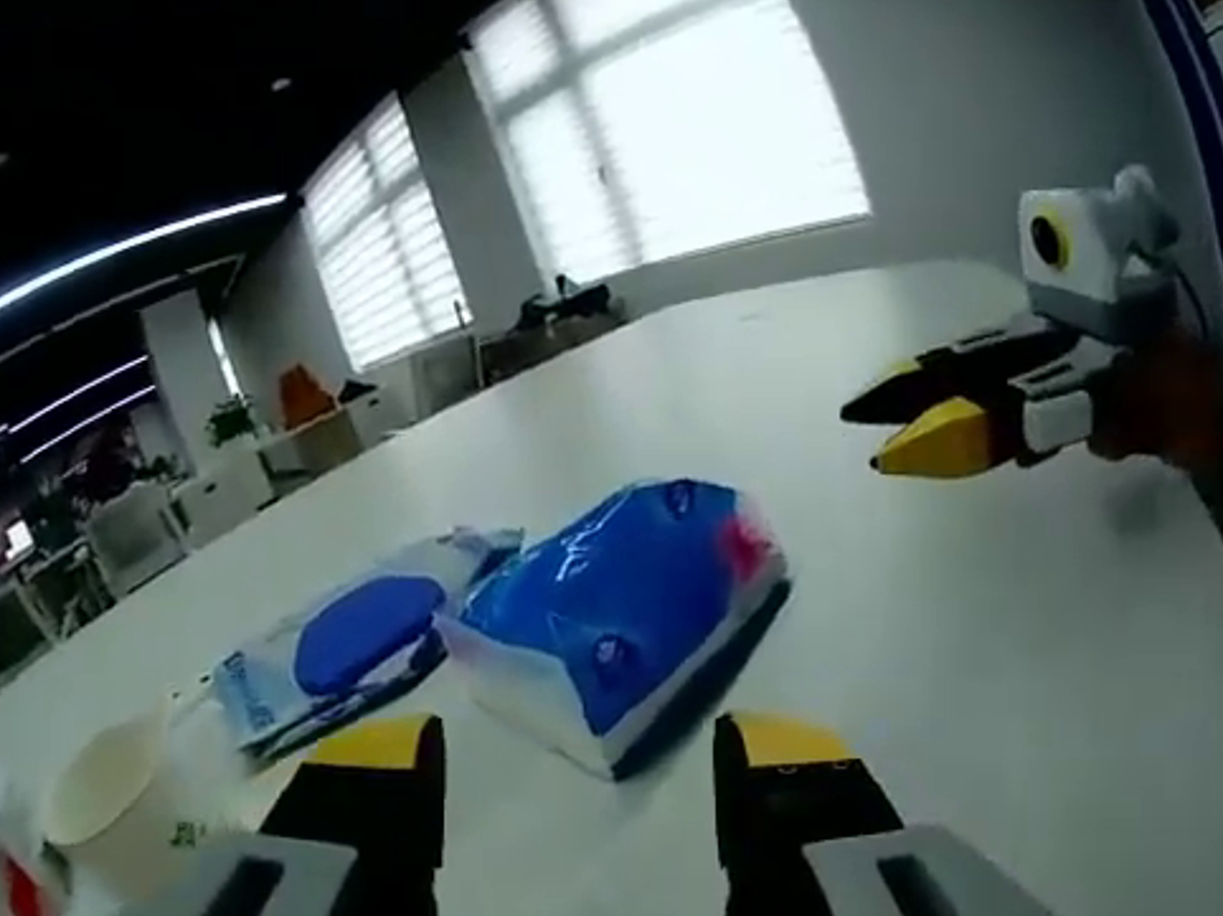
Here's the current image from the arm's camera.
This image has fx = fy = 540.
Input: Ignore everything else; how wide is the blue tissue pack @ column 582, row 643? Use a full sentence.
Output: The blue tissue pack @ column 582, row 643 measures 7.9 centimeters across.
